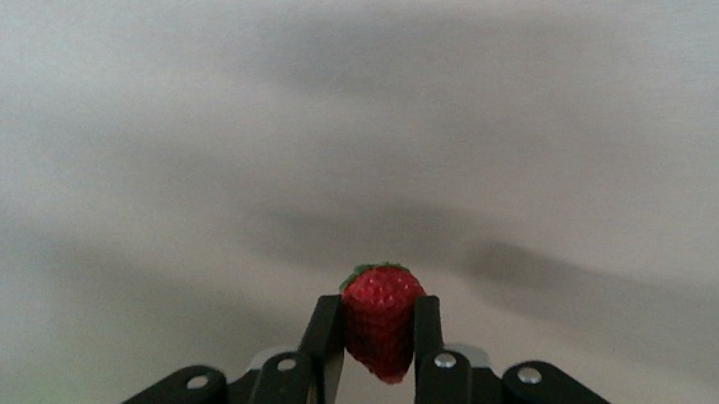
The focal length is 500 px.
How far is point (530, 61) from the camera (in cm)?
18.5
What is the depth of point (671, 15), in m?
0.166
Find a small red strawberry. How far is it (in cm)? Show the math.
Location: (377, 295)
Endpoints: (367, 367), (388, 263)
Span in pixels = sqrt((388 - 367)**2 + (367 - 263)**2) = 106 px
Actual span ~ 3.2 cm
Distance = focal length * actual span / span in pixels = 500 * 3.2 / 106 = 15.1 cm
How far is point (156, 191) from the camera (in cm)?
26.9
